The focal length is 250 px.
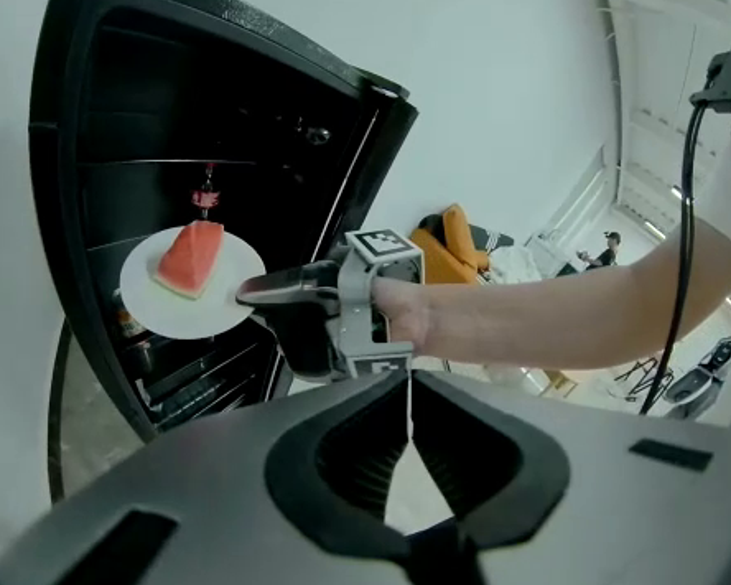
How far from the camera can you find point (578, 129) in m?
1.439

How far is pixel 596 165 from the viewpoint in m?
2.158

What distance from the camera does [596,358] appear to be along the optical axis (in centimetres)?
18.2

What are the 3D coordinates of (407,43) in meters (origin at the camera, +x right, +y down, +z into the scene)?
(0.117, -0.924, 0.645)

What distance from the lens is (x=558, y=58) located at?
831mm

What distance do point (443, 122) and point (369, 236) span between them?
1105mm

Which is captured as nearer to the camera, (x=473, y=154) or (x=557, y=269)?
(x=473, y=154)

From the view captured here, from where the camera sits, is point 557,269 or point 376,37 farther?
point 557,269

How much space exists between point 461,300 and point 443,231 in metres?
1.342

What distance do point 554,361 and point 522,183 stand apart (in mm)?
2103

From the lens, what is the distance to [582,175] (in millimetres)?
2161

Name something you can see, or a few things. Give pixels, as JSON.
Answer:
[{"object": "plate", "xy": [150, 299]}]

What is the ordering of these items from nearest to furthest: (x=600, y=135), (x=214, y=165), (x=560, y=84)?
(x=214, y=165) < (x=560, y=84) < (x=600, y=135)

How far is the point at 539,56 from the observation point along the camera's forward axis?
80.5 centimetres

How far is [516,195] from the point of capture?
5.812 feet

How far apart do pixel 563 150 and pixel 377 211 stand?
197.9cm

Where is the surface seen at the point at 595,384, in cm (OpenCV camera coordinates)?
(285.2, 133.8, 235.3)

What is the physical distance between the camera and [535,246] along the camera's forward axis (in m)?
2.595
